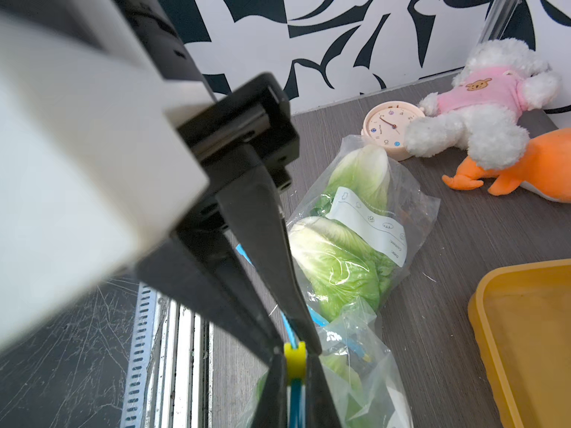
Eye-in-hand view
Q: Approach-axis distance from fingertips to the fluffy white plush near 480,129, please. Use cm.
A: Roughly 35 centimeters
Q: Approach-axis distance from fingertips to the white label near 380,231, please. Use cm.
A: Roughly 25 centimeters
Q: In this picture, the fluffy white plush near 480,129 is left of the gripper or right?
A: Right
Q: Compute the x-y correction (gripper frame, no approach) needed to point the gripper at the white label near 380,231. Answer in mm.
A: 108 millimeters right; 77 millimeters down
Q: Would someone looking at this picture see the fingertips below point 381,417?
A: No
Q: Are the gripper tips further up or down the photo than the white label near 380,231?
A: Down
